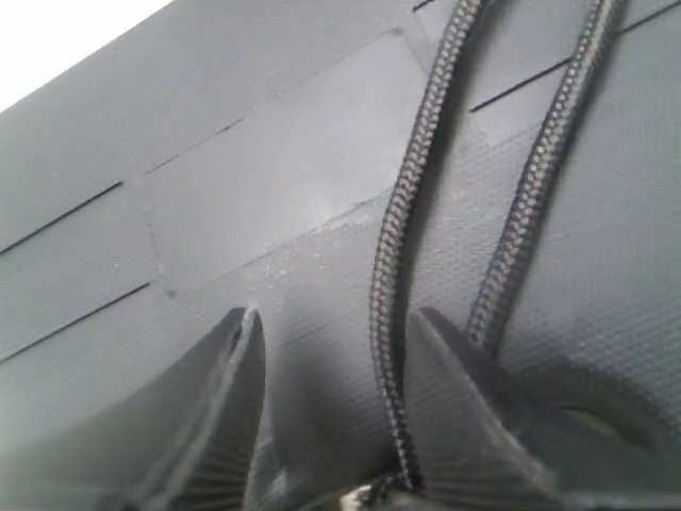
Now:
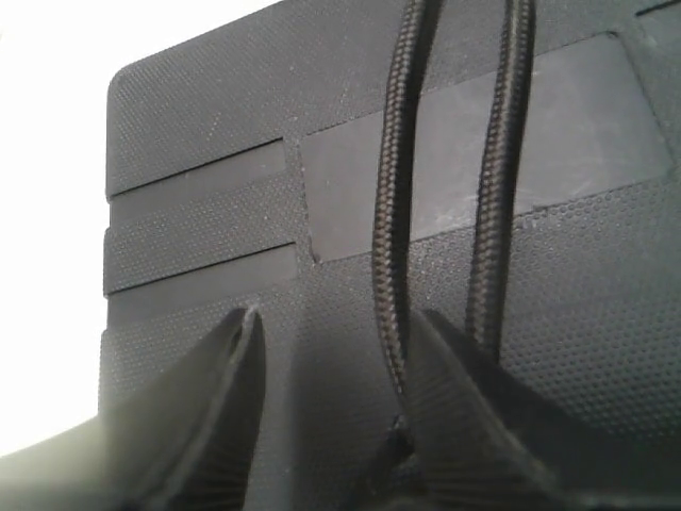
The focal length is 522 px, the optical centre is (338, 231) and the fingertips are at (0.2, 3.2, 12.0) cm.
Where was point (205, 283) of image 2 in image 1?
[68, 342]
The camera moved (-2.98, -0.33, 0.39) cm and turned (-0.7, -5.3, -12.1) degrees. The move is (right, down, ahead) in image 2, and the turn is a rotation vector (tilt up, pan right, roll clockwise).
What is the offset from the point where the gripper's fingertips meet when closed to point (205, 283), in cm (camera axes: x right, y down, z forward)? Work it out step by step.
In image 1: (68, 342)
Lens distortion: small
With the camera's turn undone = (68, 342) rotated by (0.7, 5.3, 12.1) degrees = (111, 279)
Shift in x = 111 - 205 = -94 px
Pixels from centre = 111 - 338 = -227 px
Depth = (focal length · move right - pixels from centre · move ahead) / shift = (522 · (-2.98) - (-227) · 0.39) / (-94) = (-1555.56 - (-88.53)) / (-94) = -1467.03 / (-94) = 15.6 cm
Right of the camera = (x - centre x) · depth / focal length = (205 - 338) · 15.6 / 522 = -4.0 cm
Down from the camera = (y - centre y) · depth / focal length = (283 - 231) · 15.6 / 522 = 1.6 cm
From the fingertips = (right, down, depth) - fingertips = (-4.0, 1.6, 15.6) - (0.2, 3.2, 12.0) = (-4.2, -1.6, 3.6) cm
If I closed now, would that point be between the fingertips? no
